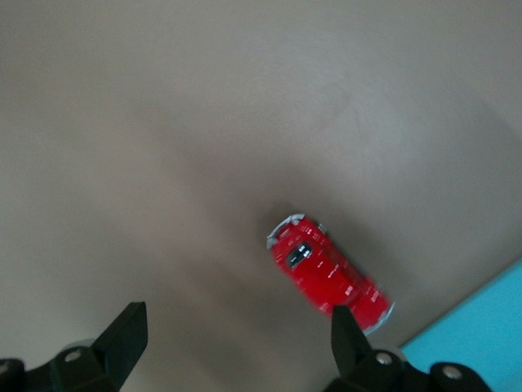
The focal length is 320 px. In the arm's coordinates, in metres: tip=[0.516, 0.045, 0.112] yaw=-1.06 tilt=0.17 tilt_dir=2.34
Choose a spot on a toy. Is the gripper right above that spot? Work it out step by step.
Toy: at (305, 253)
Where the gripper would land: (269, 248)
Error right in the image ≈ 0.030 m
Error up in the image ≈ 0.007 m
Image right, in the arm's axes = (cos(yaw), sin(yaw)) = (cos(-1.06), sin(-1.06)) = (0.489, -0.872)
Image up, in the arm's axes = (-sin(yaw), cos(yaw)) = (0.872, 0.489)
Move = error right × image right + error up × image up = 0.030 × (0.489, -0.872) + 0.007 × (0.872, 0.489) = (0.021, -0.023) m
New position = tip + move = (0.516, 0.045) + (0.021, -0.023) = (0.537, 0.022) m
Distance to move = √(0.021² + (-0.023)²) = 0.031 m
Lined up (within 0.02 m)? 0.031 ≥ 0.02, so no
